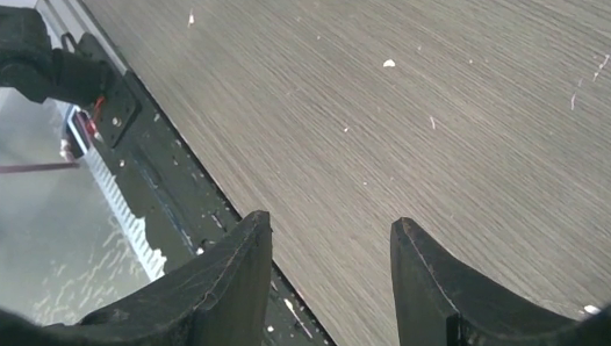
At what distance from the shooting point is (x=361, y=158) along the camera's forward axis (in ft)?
1.302

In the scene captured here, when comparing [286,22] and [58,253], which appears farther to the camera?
[58,253]

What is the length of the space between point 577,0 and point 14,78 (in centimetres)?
55.4

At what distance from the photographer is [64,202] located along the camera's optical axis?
682 millimetres

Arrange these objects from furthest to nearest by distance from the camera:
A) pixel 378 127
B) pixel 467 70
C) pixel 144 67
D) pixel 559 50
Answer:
1. pixel 144 67
2. pixel 378 127
3. pixel 467 70
4. pixel 559 50

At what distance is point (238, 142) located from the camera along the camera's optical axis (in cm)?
49.1

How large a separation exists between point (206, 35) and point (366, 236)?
304 mm

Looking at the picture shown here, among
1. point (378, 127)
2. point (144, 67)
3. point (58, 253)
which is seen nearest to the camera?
point (378, 127)

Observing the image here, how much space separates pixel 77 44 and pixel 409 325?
2.434 feet

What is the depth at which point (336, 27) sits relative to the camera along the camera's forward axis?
0.436 metres

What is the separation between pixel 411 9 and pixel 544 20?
0.104 metres

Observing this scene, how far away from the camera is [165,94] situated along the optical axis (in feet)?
1.910

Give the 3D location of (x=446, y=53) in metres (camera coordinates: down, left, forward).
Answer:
(-0.088, -0.105, 0.364)

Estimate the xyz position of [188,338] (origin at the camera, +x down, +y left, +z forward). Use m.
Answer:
(0.022, 0.015, 0.068)

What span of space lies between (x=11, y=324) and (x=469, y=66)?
1.157ft

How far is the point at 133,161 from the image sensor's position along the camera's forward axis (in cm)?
59.6

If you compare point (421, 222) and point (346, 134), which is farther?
point (346, 134)

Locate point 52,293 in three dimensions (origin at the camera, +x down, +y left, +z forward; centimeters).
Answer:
(15.3, 32.1, 66.1)

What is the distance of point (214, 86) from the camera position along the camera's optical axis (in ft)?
1.736

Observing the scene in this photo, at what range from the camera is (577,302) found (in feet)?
0.928

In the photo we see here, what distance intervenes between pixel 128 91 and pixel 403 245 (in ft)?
1.855

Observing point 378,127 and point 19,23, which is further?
point 19,23

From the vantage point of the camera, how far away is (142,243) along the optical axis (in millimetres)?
556
